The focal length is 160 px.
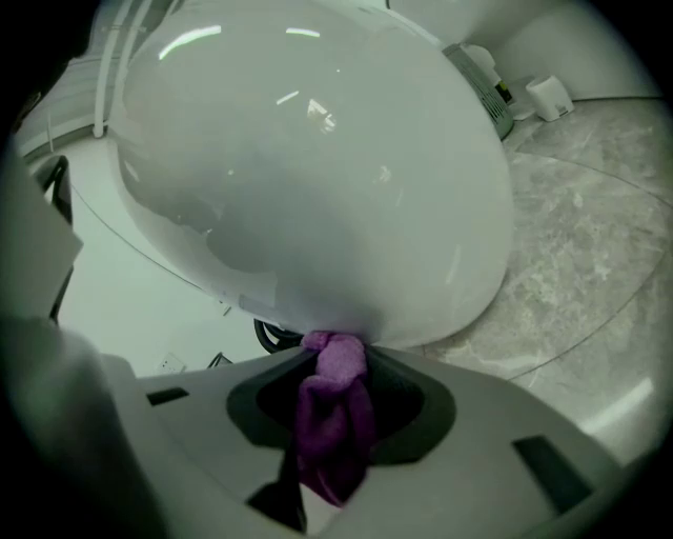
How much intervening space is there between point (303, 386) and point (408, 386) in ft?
0.190

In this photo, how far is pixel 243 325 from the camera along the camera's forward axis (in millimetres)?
593

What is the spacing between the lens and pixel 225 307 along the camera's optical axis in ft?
1.904

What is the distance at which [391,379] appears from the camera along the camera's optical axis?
0.234 ft

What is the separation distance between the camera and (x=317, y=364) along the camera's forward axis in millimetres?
93

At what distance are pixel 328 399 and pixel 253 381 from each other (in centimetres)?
4.7

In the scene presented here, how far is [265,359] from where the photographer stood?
7.7cm

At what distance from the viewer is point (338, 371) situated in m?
0.086

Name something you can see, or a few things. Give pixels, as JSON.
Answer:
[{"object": "toilet bowl", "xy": [314, 158]}, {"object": "purple cloth", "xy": [334, 405]}]

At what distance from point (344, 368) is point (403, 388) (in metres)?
0.037

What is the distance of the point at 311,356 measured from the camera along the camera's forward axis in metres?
0.090

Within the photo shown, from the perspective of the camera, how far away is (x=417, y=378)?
6.0 cm

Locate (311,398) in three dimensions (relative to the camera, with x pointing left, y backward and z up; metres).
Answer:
(0.018, -0.074, -0.074)

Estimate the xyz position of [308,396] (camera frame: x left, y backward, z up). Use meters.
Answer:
(0.020, -0.075, -0.073)
